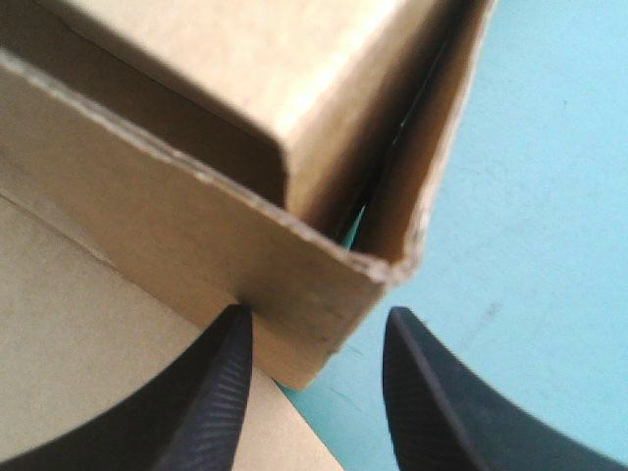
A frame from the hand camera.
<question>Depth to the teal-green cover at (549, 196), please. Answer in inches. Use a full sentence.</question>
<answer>The camera sees the teal-green cover at (549, 196) at a depth of 11.4 inches.</answer>
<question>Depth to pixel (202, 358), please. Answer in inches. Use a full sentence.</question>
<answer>The camera sees pixel (202, 358) at a depth of 3.6 inches.</answer>
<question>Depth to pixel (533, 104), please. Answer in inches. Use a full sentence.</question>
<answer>The camera sees pixel (533, 104) at a depth of 12.1 inches.</answer>
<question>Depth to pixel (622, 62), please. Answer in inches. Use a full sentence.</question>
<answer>The camera sees pixel (622, 62) at a depth of 12.9 inches.</answer>
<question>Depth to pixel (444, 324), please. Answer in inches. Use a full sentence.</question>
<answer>The camera sees pixel (444, 324) at a depth of 10.0 inches.</answer>
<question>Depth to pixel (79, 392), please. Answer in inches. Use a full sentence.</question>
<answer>The camera sees pixel (79, 392) at a depth of 8.6 inches.</answer>
